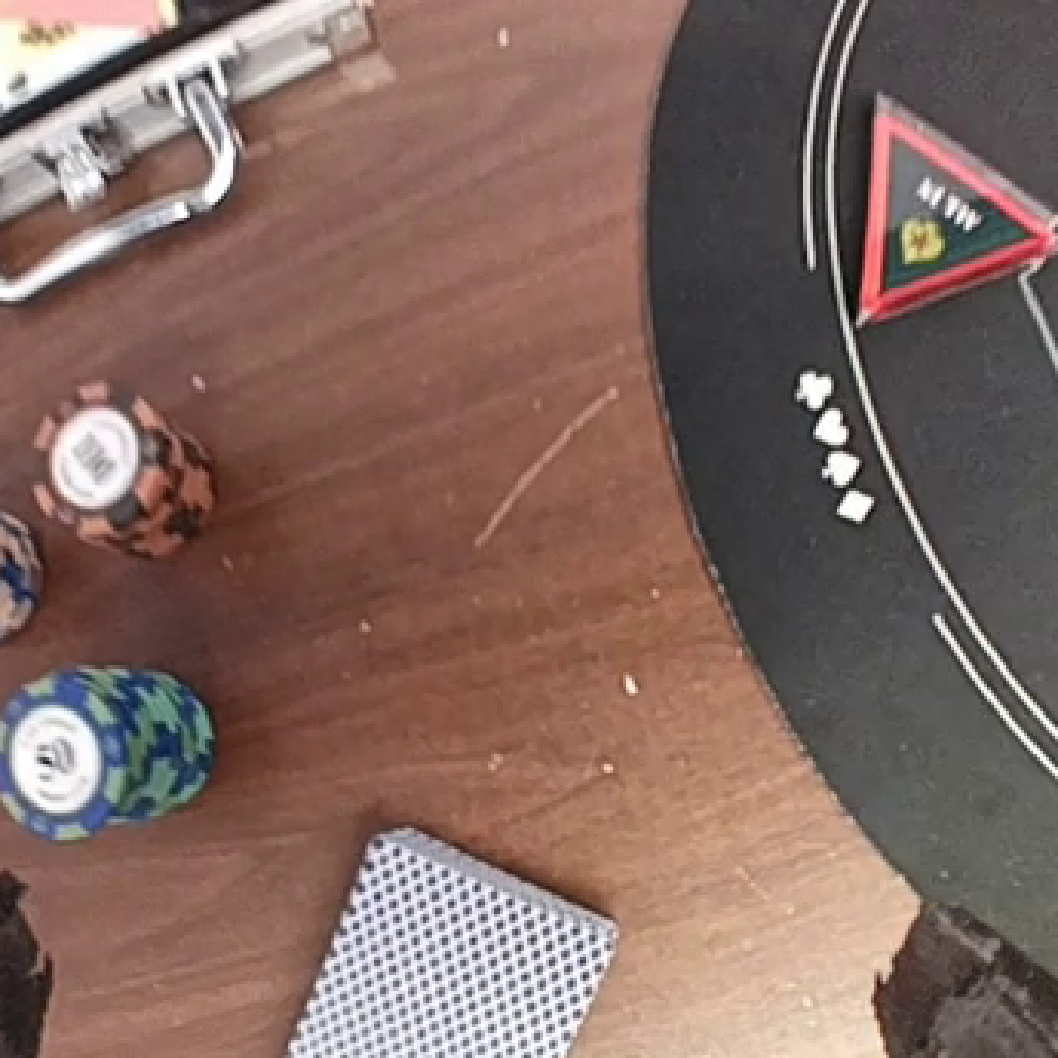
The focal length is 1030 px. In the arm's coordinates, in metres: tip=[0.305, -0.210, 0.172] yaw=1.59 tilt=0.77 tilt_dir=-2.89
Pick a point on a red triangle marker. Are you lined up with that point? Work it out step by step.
Red triangle marker: at (952, 225)
Spot straight below the gripper: (602, 853)
Error right in the picture ≈ 0.104 m
Error up in the picture ≈ 0.158 m
Picture right, in the arm's axes = (cos(yaw), sin(yaw)) = (cos(1.59), sin(1.59)) = (-0.019, 1.000)
Picture up, in the arm's axes = (-sin(yaw), cos(yaw)) = (-1.000, -0.019)
Move = error right × picture right + error up × picture up = 0.104 × (-0.019, 1.000) + 0.158 × (-1.000, -0.019) = (-0.160, 0.101) m
Goal = tip + move = (0.305, -0.210) + (-0.160, 0.101) = (0.145, -0.109) m
Distance to move = √((-0.160)² + 0.101²) = 0.189 m
Lined up (within 0.02 m)? 0.189 ≥ 0.02, so no
